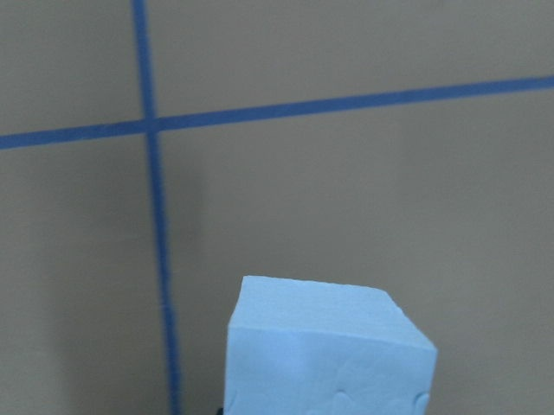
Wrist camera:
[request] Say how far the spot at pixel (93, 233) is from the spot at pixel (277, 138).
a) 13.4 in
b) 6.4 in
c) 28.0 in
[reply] b)
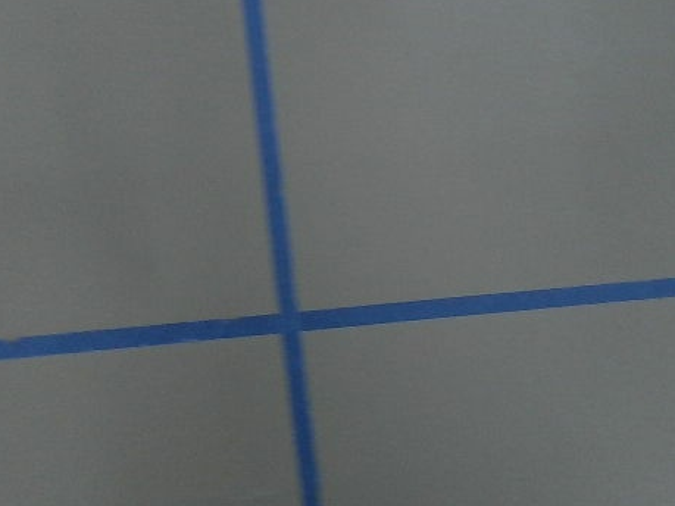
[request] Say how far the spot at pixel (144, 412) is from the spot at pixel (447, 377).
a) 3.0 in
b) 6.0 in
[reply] b)
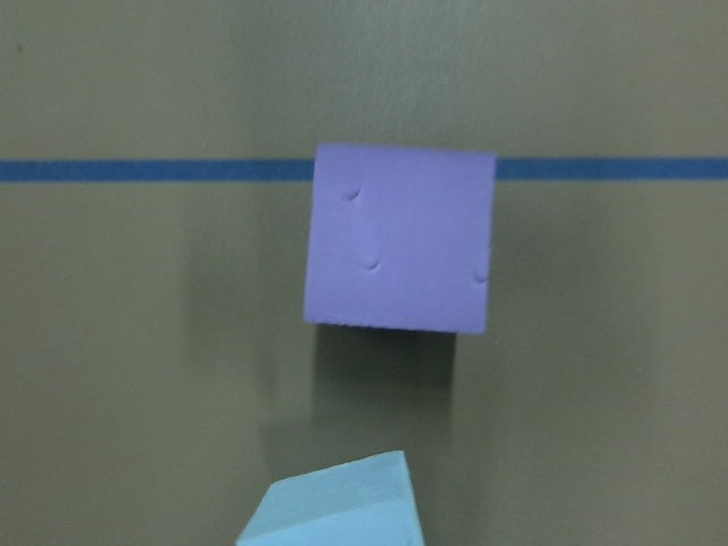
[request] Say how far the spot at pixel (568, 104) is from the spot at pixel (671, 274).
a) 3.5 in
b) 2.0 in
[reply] a)
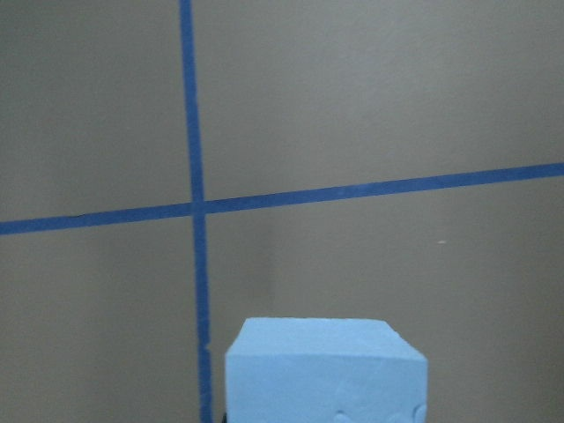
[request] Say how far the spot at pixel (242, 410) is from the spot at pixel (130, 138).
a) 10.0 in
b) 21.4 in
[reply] a)
